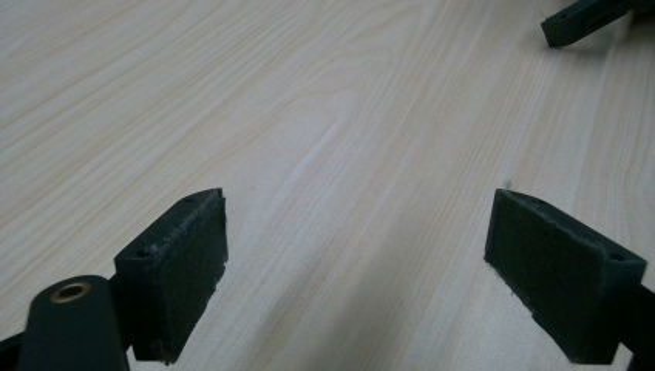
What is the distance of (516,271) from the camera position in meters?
0.082

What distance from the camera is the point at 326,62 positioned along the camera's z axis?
0.208 m

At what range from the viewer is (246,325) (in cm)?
12.8

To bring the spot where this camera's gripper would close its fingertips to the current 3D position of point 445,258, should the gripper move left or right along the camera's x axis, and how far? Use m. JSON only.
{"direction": "right", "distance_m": 0.041}

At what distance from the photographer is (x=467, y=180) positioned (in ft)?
0.546

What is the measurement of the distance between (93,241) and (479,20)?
273mm

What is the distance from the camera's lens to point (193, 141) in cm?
17.2

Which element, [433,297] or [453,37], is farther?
[453,37]

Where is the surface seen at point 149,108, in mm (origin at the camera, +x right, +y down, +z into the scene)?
(-97, -42, 183)

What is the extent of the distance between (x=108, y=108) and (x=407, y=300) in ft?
0.597

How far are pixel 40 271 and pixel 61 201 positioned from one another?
0.033 m

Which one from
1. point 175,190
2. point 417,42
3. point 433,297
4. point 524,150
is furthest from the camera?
point 417,42

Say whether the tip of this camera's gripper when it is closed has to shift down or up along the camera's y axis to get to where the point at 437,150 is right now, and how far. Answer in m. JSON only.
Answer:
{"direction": "up", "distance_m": 0.025}

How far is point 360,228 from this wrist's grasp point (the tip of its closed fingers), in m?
0.040

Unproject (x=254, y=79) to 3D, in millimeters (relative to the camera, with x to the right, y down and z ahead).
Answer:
(-43, -62, 198)

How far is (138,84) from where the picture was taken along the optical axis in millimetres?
193

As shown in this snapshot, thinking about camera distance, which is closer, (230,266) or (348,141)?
(230,266)

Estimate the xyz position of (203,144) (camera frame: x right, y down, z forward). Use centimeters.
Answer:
(-6.3, -2.1, 17.2)

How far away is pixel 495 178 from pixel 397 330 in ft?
0.298

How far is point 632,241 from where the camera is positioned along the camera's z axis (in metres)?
0.151

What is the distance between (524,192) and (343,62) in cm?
12.6

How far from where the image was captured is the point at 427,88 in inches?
7.86

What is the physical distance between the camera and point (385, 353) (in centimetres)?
12.4

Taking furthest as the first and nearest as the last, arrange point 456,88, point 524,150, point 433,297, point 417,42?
point 417,42, point 456,88, point 524,150, point 433,297

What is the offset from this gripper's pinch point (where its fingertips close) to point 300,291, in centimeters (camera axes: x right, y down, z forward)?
(-2.1, 3.6, 2.3)

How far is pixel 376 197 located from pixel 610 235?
10.9 cm

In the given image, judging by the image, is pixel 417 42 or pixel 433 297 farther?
pixel 417 42
